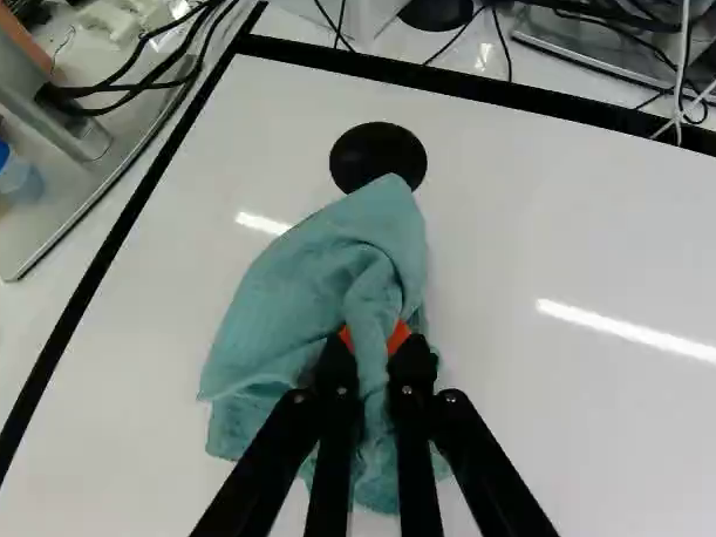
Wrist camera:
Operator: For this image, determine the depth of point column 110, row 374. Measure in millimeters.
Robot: approximately 210 millimeters
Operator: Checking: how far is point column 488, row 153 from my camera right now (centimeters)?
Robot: approximately 25.8 centimeters
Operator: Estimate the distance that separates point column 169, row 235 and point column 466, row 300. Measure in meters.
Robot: approximately 0.252 meters
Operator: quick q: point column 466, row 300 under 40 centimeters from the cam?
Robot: yes
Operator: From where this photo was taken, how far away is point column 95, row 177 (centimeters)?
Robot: approximately 32.4 centimeters
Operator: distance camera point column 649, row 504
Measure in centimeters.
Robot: approximately 15.9 centimeters
